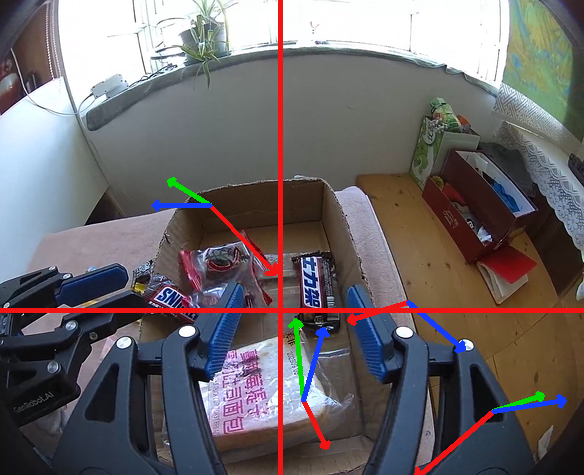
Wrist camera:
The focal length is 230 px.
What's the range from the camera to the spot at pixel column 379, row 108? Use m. 0.579 m
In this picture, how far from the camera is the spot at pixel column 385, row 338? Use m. 0.072 m
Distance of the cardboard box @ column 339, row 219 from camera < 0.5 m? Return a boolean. true
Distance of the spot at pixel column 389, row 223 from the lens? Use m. 0.606 m
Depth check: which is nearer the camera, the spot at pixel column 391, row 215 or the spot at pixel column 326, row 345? the spot at pixel column 326, row 345
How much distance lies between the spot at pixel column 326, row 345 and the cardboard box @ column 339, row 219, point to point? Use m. 0.114 m
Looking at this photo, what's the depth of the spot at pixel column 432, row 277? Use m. 0.478 m
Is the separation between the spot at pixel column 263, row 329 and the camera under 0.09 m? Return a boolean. false
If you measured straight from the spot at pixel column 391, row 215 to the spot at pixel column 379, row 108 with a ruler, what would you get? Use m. 0.330 m
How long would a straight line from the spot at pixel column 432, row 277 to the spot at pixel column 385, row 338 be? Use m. 0.521 m
